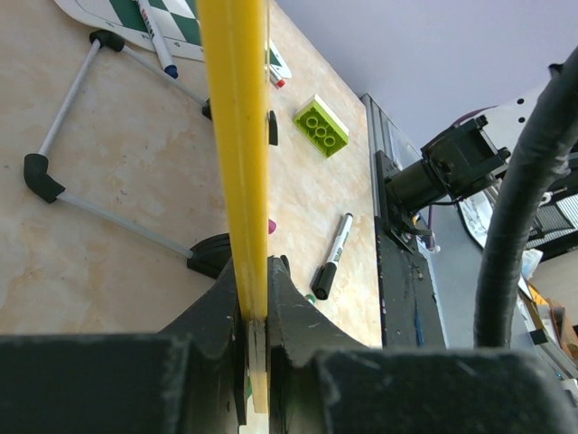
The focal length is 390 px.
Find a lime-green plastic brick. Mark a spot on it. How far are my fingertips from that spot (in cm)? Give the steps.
Where the fingertips would meet: pixel (255, 268), depth ≈ 14.9 cm
Lime-green plastic brick: pixel (317, 121), depth ≈ 46.4 cm
Forward = object depth - fingertip depth = 46.4 - 14.9 = 31.5 cm
Right of the fingertips ≈ 7.3 cm
Down from the fingertips ≈ -13.3 cm
Total distance = √(forward² + right² + down²) = √(31.5² + 7.3² + (-13.3)²) = 35.0 cm
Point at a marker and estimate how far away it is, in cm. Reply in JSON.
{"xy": [163, 50], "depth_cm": 32.1}
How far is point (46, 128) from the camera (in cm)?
21.6
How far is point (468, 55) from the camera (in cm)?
72.0
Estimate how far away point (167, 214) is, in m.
0.249
